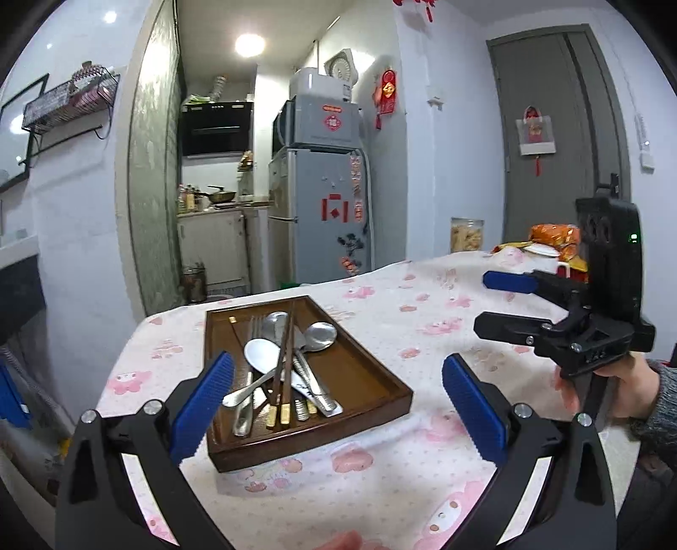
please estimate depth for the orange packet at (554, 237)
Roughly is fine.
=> approx. 460 mm
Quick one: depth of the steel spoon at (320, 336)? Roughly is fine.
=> approx. 317 mm
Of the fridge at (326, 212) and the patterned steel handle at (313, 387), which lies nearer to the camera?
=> the patterned steel handle
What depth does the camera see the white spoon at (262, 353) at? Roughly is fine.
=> approx. 268 mm
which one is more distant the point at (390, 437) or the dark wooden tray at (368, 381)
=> the dark wooden tray at (368, 381)
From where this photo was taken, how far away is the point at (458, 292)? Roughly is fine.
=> approx. 508 mm
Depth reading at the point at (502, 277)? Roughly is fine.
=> approx. 218 mm
